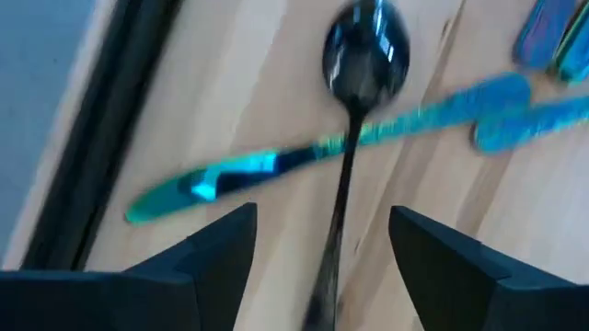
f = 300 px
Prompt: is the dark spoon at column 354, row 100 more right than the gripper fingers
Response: Yes.

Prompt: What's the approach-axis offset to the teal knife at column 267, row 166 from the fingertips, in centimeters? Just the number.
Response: 6.1

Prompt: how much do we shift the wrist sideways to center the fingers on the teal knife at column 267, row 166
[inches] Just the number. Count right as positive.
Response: -1.1

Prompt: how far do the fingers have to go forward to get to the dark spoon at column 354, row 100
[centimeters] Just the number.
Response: 6.7

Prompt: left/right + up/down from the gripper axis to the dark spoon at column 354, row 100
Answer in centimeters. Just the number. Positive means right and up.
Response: [2.1, 3.5]

